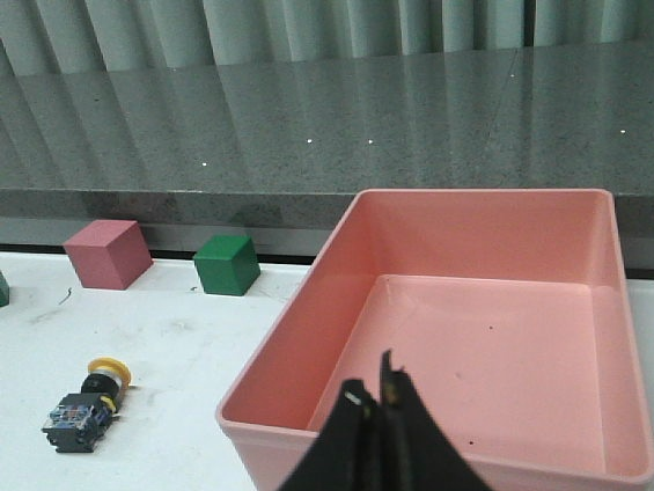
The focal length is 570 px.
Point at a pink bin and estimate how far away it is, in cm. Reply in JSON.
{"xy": [492, 292], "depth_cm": 57.3}
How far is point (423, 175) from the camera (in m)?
0.618
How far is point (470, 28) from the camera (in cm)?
108.6
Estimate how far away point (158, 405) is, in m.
0.505
